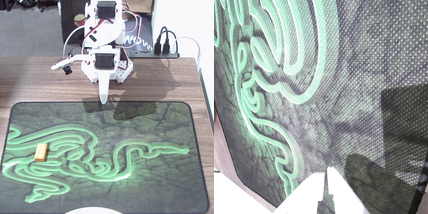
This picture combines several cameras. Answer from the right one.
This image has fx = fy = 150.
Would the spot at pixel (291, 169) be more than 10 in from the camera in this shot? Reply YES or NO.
NO.
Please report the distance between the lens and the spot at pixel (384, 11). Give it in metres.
Around 0.088 m.
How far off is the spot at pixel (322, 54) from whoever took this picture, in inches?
It's roughly 4.5 in from the lens.
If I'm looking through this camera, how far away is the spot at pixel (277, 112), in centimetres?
16.3 cm from the camera.
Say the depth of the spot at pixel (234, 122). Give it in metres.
Approximately 0.224 m.
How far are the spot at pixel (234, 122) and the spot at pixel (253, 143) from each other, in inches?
Around 1.8 in.
